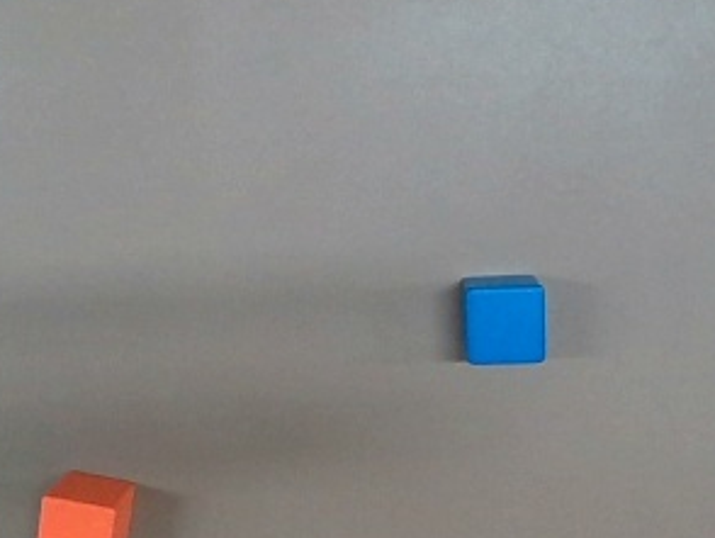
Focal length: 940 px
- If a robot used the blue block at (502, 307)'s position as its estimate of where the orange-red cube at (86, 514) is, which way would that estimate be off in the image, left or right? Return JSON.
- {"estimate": "right"}
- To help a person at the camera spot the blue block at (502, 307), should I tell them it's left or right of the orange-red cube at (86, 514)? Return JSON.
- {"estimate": "right"}
